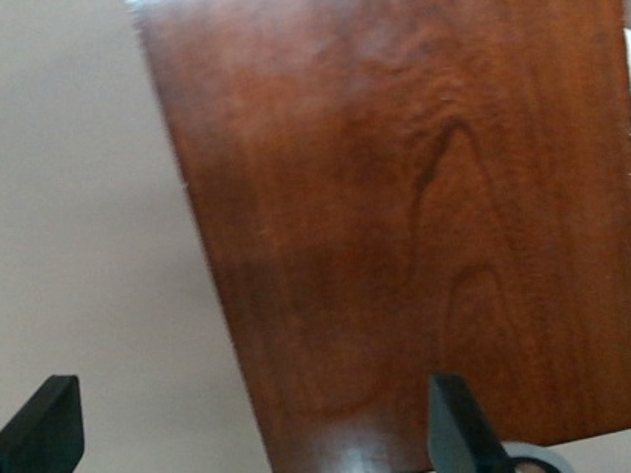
The camera is separated from the box at (416, 172) by thirty-four centimetres.
Relative to the camera, the spot at (493, 251) sits at a depth of thirty-six centimetres.
A string stretched from the box at (416, 172) to the spot at (493, 251) would measure seven centimetres.
The real-world distance between the spot at (289, 134) and the spot at (574, 426) is approximately twenty-seven centimetres.
Comparing how far the spot at (313, 413) and the spot at (289, 134) are from the camera, the nearer is the spot at (289, 134).
